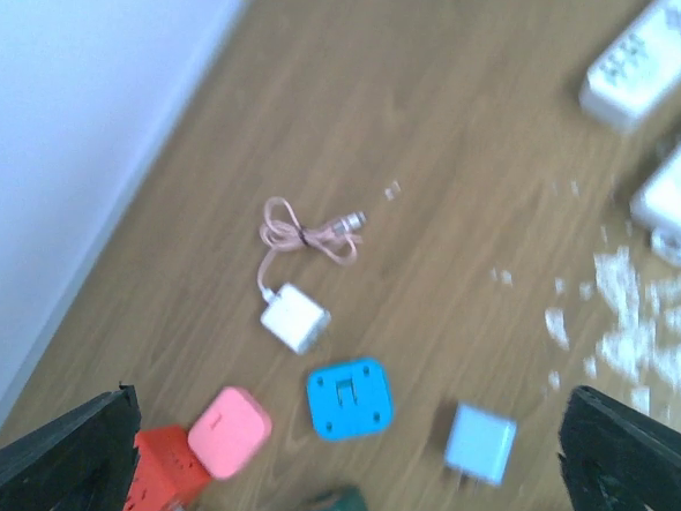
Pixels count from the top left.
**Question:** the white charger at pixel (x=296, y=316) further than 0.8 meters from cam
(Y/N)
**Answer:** N

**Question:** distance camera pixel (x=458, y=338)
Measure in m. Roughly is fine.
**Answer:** About 0.36 meters from the camera.

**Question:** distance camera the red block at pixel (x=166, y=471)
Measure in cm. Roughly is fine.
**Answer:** It's roughly 35 centimeters from the lens.

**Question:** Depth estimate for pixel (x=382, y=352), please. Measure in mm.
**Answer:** 378 millimeters.

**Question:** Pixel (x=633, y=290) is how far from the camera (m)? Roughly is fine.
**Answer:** 0.33 meters or so.

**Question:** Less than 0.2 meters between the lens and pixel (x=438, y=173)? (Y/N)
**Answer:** N

